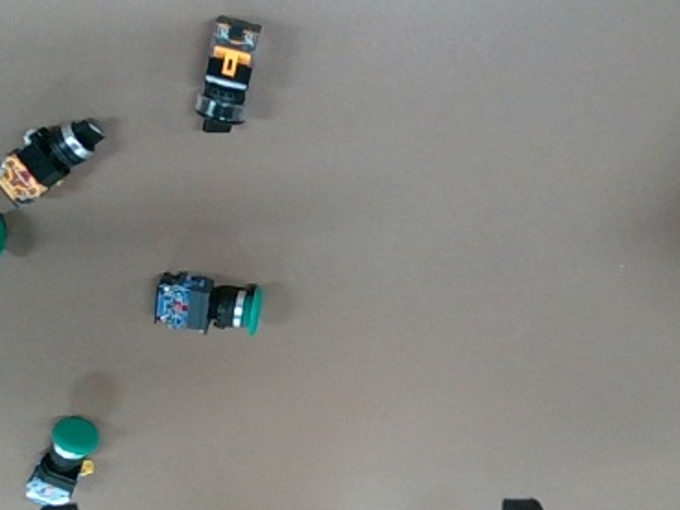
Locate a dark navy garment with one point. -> I can't see the dark navy garment here.
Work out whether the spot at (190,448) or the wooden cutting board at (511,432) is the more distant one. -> I can't see the wooden cutting board here.
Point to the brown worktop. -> (518,46)
